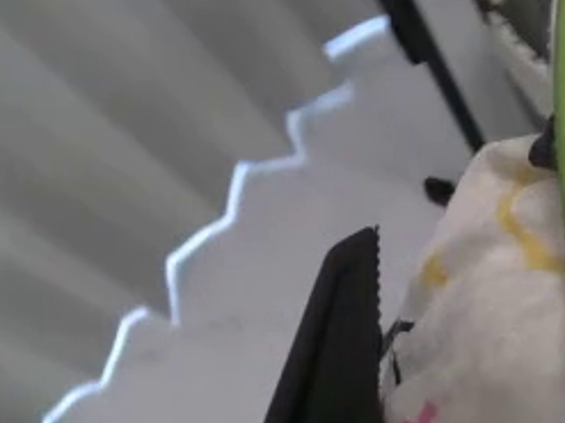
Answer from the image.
(1) please estimate depth for the surface at column 303, row 74
In feet, please. Just the number.
Solution: 5.2
(2) How much extra depth does the surface at column 252, row 259 have over the surface at column 33, row 56, in feet? Just the number.
Solution: 0.8
(3) Camera-to-surface at column 209, row 58 range, in feet? Just the number.
Solution: 4.6
